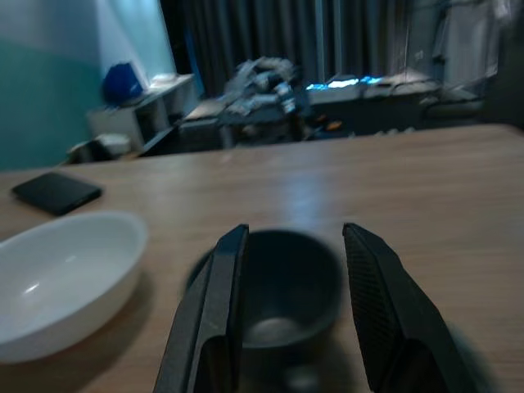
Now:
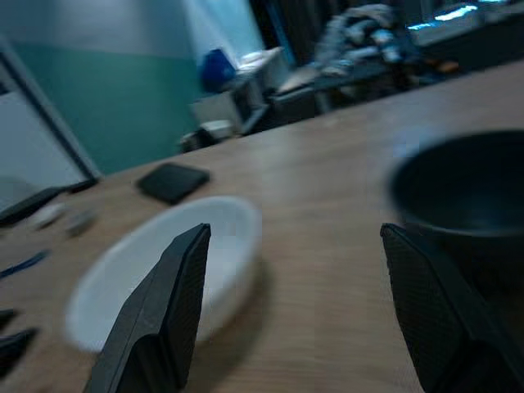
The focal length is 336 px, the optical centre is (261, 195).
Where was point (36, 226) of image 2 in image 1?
out of view
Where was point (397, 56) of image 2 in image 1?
[293, 109]
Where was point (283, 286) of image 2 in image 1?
[163, 296]
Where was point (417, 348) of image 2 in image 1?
on the gripper
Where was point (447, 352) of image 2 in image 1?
on the gripper
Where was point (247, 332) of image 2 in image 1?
[124, 336]
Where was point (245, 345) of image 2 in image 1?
[120, 346]
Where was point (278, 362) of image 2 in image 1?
[150, 359]
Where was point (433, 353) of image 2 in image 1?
on the gripper
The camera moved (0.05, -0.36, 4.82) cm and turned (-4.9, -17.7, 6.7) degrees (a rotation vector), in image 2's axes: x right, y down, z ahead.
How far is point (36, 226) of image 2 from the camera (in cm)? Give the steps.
In image 1: out of view, so can't triangulate
Estimated depth ~ 60.4 cm
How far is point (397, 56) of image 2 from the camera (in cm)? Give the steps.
In image 1: (293, 109)
Lens distortion: small
Corrected for the turn = (293, 109) rotated by (4.9, 17.7, -6.7) degrees = (393, 59)
Shift in x = 393 - 397 = -4 px, too small to triangulate
Estimated depth ~ 136.0 cm
